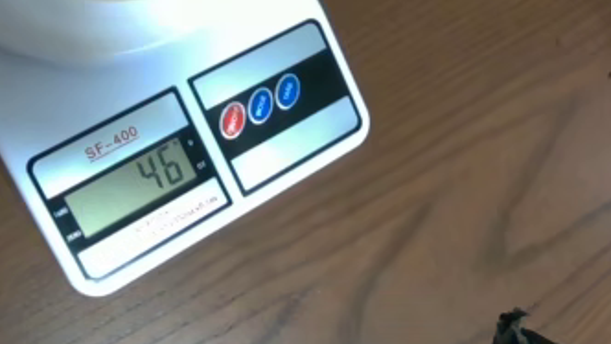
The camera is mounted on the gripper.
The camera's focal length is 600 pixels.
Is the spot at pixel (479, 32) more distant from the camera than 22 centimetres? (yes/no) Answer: Yes
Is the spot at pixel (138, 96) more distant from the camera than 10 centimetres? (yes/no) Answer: Yes
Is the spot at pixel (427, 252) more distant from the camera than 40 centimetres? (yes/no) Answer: No
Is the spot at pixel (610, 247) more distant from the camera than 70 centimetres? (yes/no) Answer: No
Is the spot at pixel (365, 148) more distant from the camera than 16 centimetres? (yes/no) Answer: Yes
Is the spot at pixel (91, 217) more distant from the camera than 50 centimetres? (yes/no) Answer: No
